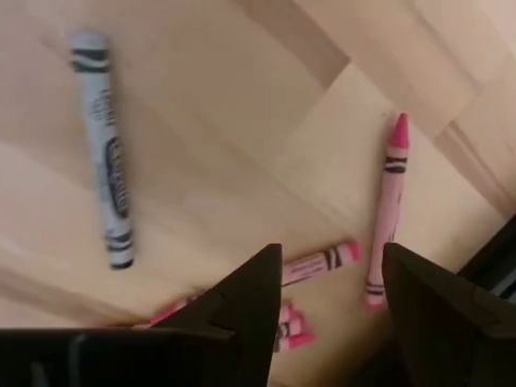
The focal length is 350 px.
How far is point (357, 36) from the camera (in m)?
0.12
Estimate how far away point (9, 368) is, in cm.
3.6
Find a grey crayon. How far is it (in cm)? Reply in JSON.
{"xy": [88, 52], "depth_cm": 10.3}
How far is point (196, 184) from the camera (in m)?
0.13
